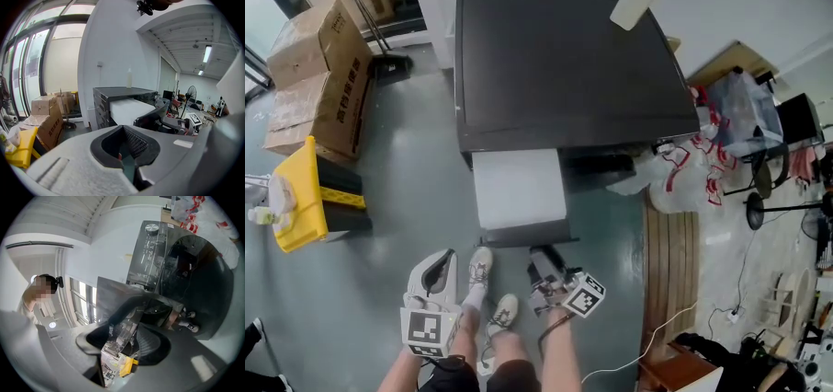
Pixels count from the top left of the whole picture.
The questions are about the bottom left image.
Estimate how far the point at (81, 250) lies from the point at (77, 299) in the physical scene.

Around 2.66 m

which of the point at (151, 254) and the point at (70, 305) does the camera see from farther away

The point at (70, 305)

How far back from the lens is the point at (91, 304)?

Around 2.27 m

